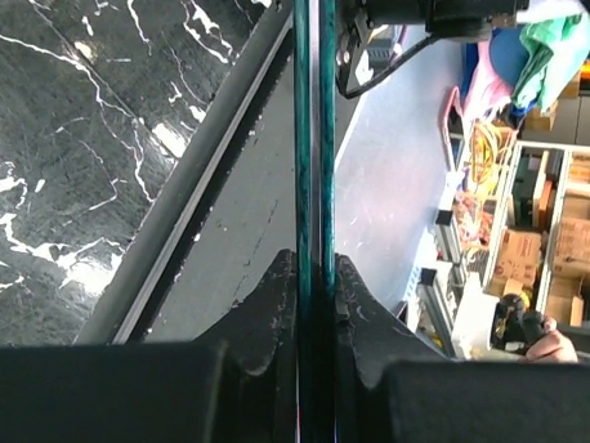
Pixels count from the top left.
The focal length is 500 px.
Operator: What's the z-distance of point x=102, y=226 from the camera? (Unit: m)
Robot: Approximately 0.265 metres
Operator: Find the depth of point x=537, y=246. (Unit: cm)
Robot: Approximately 317.7 centimetres
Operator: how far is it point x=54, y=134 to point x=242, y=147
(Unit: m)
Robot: Approximately 0.142 metres
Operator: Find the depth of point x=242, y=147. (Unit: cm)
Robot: Approximately 35.4 centimetres
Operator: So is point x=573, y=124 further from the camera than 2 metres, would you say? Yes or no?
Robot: Yes
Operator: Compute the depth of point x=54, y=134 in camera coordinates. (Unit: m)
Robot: Approximately 0.233 metres
